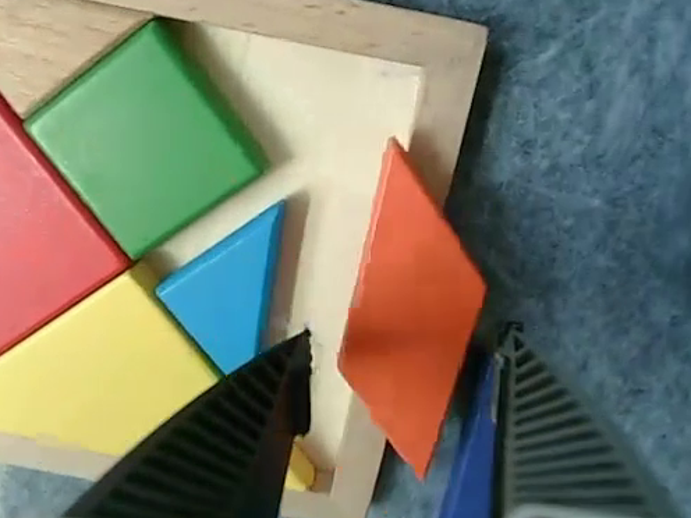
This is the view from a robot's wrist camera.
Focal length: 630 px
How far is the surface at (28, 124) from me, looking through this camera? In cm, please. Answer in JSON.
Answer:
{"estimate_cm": 12.4}
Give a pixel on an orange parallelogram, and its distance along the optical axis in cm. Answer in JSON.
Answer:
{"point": [411, 309], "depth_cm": 12.2}
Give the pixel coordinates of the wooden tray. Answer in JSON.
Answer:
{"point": [454, 74]}
